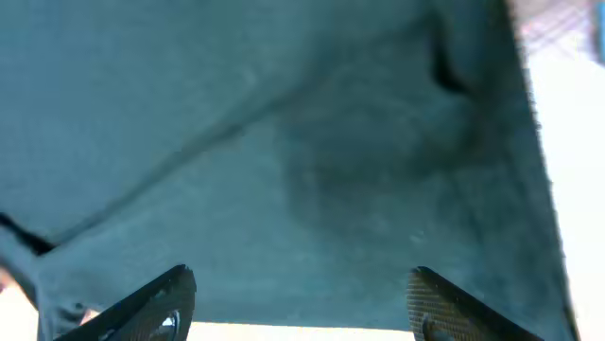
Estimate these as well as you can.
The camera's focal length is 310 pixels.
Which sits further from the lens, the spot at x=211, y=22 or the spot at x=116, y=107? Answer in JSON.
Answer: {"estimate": "spot at x=116, y=107"}
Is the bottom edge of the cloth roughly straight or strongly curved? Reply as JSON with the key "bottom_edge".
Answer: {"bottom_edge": "straight"}
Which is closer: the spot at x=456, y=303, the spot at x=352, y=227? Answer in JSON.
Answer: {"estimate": "spot at x=456, y=303"}
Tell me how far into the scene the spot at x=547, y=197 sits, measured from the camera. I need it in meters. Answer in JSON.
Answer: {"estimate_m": 0.103}
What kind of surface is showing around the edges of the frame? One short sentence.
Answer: It's a bright white or very pale surface.
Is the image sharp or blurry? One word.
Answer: Blurry
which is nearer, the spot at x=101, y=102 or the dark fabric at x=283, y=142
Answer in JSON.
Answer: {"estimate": "dark fabric at x=283, y=142"}
